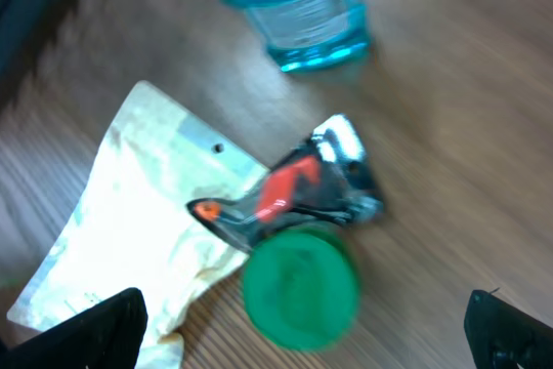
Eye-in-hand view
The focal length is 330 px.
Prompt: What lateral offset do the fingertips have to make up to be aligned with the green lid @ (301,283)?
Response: 3mm to the left.

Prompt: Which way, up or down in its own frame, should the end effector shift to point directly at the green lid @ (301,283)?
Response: Down.

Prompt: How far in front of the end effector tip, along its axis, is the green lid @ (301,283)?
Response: 72mm.

